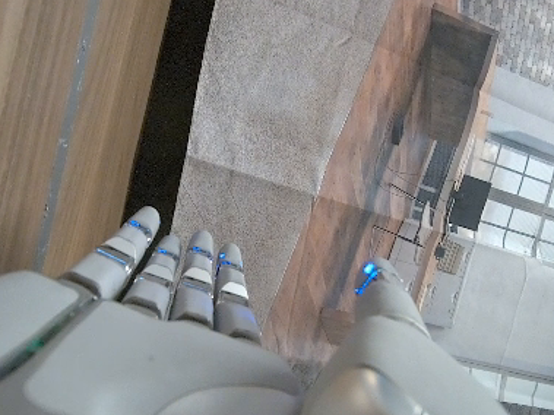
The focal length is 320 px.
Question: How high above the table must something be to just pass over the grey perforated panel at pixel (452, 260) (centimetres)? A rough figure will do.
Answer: ~52 centimetres

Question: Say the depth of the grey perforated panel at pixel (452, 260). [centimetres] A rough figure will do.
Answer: ~53 centimetres

